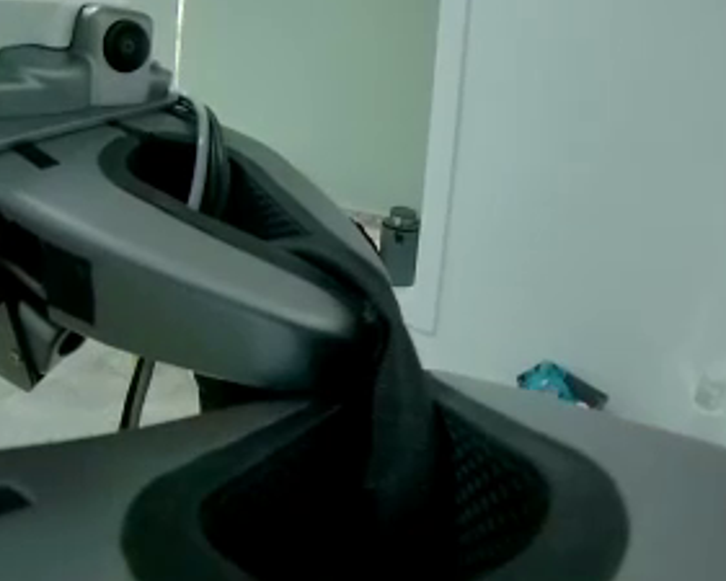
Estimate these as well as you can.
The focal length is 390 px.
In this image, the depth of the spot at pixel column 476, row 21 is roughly 954 millimetres.
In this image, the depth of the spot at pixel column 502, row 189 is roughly 1118 millimetres.
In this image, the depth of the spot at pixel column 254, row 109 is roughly 1717 millimetres.
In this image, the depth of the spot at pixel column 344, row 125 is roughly 1482 millimetres.
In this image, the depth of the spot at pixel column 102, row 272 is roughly 72 millimetres.
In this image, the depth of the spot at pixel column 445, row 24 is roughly 1006 millimetres.
